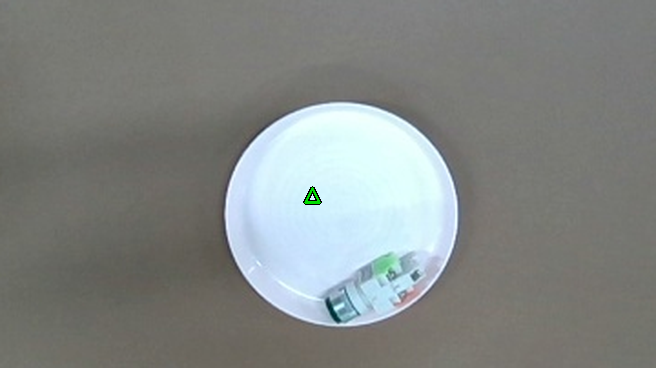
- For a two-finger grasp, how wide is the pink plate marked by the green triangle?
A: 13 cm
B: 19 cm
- B
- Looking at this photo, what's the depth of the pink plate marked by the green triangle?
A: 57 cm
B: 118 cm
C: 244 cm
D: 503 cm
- A
